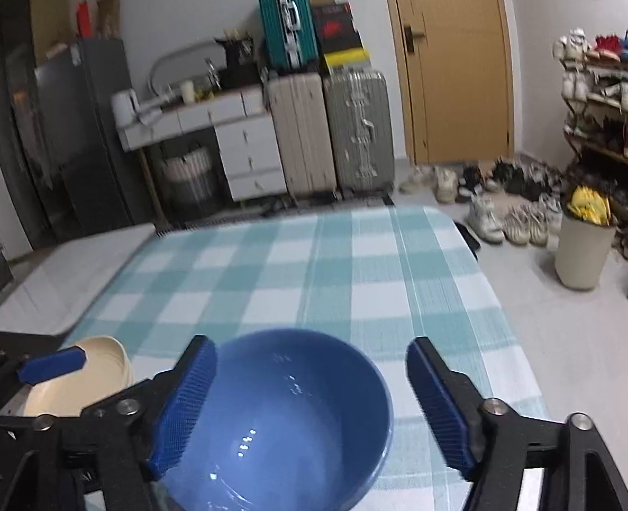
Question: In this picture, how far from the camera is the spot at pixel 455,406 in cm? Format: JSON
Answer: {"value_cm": 8}

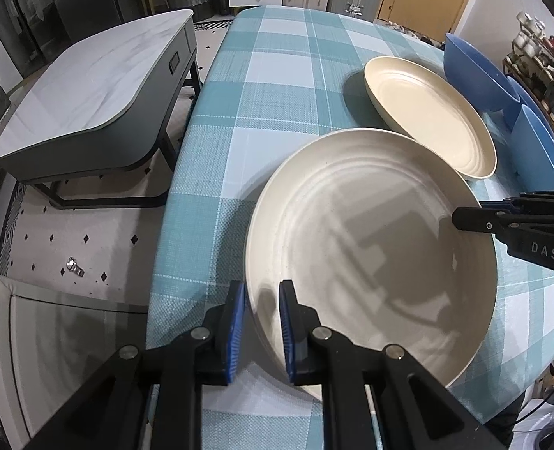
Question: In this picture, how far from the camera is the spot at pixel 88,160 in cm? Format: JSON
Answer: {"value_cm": 38}

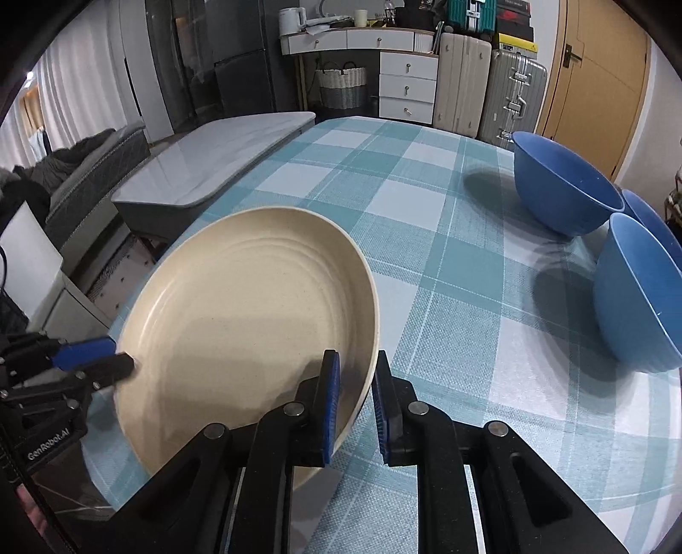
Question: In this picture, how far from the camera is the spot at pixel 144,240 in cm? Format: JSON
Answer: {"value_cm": 71}

